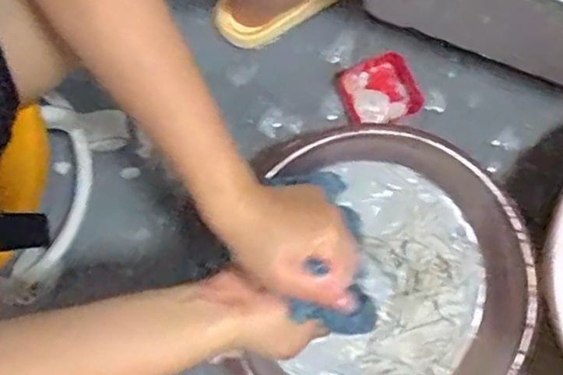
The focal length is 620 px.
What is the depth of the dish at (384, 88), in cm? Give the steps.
Edges: (344, 109), (413, 76)
Physical size ≈ 10.2 cm
Size in the image = √((413 - 344)² + (109 - 76)²) = 76 px
Distance = focal length × physical size / size in the image = 620 × 10.2 / 76 = 83.2 cm
